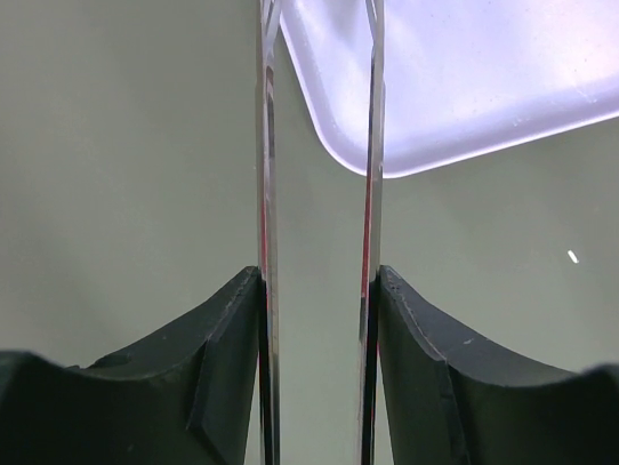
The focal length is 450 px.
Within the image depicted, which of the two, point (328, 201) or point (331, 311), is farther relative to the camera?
point (331, 311)

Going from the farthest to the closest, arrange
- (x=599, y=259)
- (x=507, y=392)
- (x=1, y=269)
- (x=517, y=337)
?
1. (x=1, y=269)
2. (x=517, y=337)
3. (x=599, y=259)
4. (x=507, y=392)

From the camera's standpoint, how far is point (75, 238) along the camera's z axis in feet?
0.92

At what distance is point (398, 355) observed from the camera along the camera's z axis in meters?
0.11

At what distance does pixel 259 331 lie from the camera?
5.55 inches

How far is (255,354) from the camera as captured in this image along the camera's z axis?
134 mm

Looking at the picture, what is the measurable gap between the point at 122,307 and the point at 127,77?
14.6 cm

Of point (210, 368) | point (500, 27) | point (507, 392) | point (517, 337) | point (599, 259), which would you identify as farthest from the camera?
point (517, 337)

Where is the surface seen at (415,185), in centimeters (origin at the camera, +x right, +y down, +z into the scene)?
(5.4, -2.4, 22.8)

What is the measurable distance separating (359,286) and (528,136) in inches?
4.60

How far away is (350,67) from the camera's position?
211 millimetres

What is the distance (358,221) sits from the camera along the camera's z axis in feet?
0.79

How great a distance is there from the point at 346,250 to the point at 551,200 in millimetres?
107

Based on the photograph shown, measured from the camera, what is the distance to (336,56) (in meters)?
0.21

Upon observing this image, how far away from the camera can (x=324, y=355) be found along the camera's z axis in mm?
277

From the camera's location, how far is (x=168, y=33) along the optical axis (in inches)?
8.80

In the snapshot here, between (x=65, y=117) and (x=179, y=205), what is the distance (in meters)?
0.08

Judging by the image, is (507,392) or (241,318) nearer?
(507,392)

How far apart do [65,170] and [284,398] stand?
196mm

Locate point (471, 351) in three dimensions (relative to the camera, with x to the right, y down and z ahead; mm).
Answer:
(29, 21, 79)

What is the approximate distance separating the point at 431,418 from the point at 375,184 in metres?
0.17

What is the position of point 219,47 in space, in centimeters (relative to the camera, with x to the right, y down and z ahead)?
(-4.5, -9.3, 22.1)
